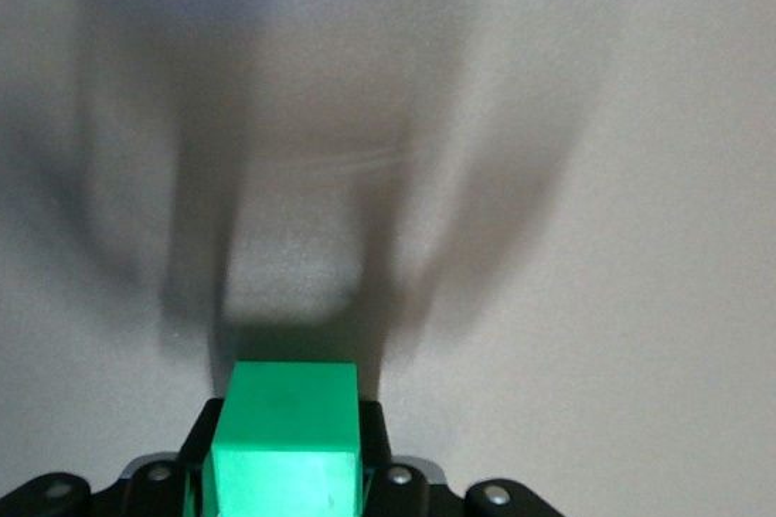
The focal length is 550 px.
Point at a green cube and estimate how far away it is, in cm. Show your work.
Pixel: (288, 455)
Opposite edges: (211, 457), (360, 457)
Size in the image = 360 − 211 = 149 px
True size ≈ 3.4 cm
Depth = focal length × true size / size in the image = 550 × 3.4 / 149 = 12.6 cm
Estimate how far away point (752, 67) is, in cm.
12.4
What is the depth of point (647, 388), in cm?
15.9
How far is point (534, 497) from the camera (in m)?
0.109
